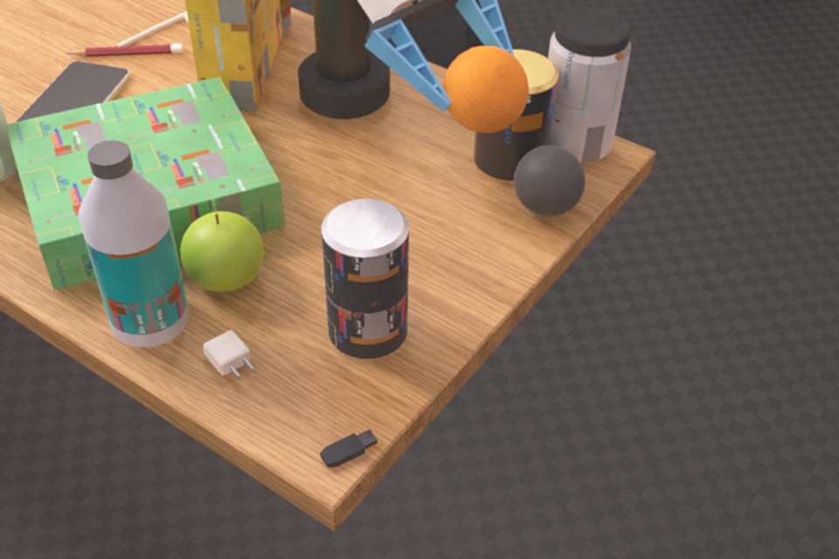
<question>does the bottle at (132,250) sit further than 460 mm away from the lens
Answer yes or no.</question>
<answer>yes</answer>
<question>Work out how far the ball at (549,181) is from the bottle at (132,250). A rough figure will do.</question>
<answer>roughly 372 mm</answer>
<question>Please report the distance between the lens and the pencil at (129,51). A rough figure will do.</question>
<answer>roughly 1122 mm</answer>
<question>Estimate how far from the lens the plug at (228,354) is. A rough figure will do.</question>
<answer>roughly 785 mm</answer>
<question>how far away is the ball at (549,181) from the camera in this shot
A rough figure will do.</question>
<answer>roughly 890 mm</answer>
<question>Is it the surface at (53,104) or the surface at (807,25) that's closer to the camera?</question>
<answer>the surface at (53,104)</answer>
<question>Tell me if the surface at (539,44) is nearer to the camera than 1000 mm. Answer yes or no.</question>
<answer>no</answer>
